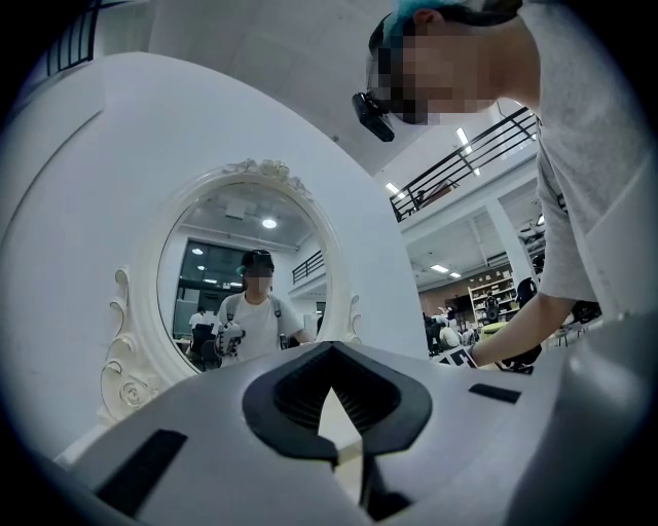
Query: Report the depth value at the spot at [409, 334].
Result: 68 cm
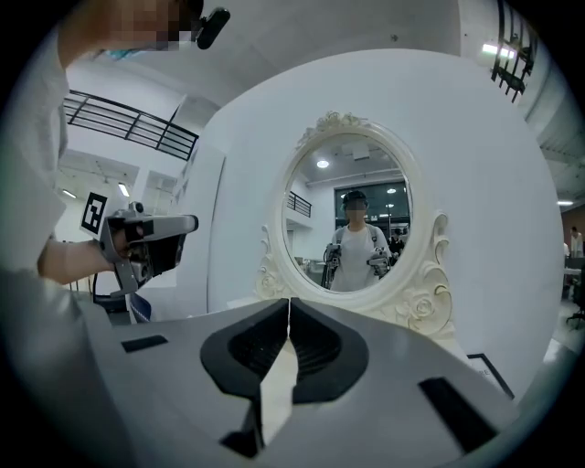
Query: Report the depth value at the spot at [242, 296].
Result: 69 cm
